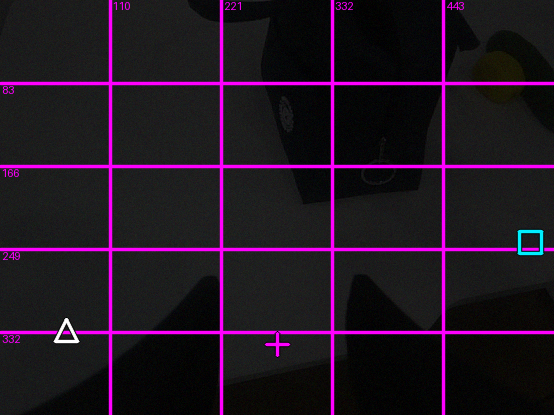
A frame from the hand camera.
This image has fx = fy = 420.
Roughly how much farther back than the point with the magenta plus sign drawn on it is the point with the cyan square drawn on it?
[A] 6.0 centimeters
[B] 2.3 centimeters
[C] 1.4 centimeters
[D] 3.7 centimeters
[A]
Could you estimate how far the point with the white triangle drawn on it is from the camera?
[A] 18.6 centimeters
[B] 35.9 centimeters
[B]
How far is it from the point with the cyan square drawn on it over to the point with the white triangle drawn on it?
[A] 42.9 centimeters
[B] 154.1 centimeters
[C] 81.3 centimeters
[A]
